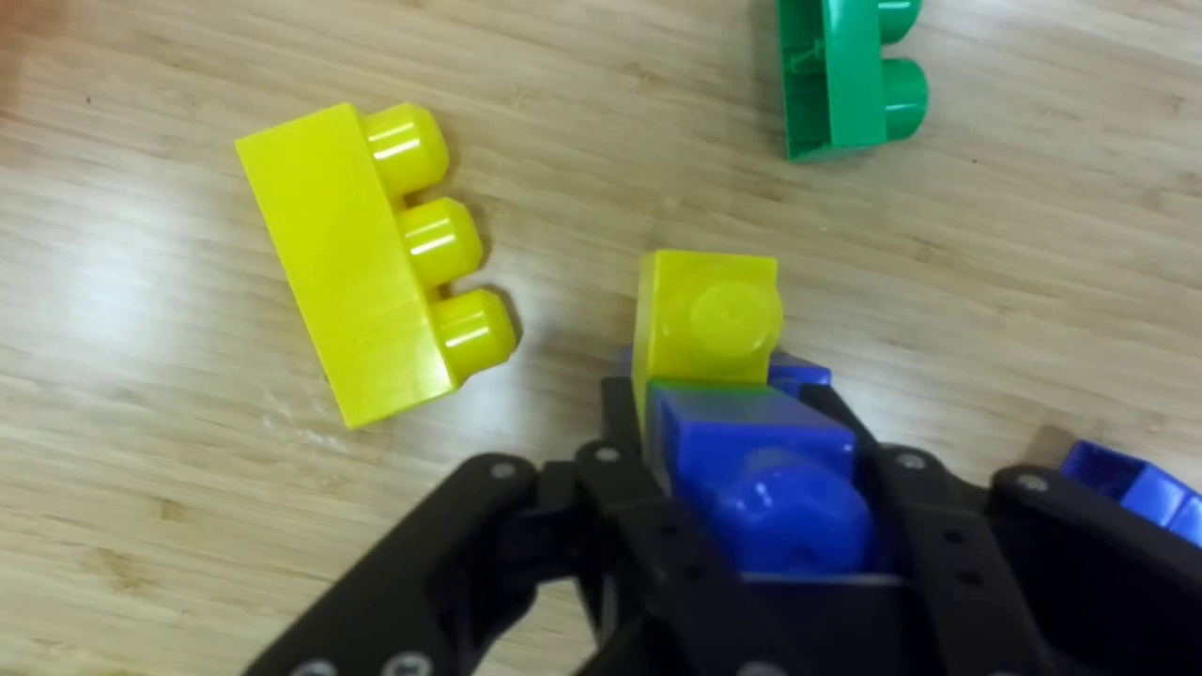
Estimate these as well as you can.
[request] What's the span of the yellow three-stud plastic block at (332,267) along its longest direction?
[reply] 3.7in.
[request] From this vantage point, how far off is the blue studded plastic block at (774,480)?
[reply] 4.7in.
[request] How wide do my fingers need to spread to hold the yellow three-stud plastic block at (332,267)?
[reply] 2.4in.
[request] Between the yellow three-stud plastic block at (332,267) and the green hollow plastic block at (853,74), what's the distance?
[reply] 6.7in.
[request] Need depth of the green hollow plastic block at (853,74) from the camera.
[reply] 8.3in.
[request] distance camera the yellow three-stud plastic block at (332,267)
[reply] 8.4in.
